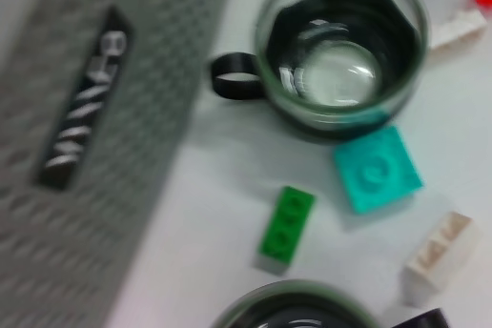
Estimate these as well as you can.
Q: Would a left-to-right scan of this photo reach the blue block at (378, 173) before the green brick at (280, 241)?
A: No
Q: Which side edge of the image is the green brick at (280, 241) not nearer to than the blue block at (378, 173), left or right?
A: Right
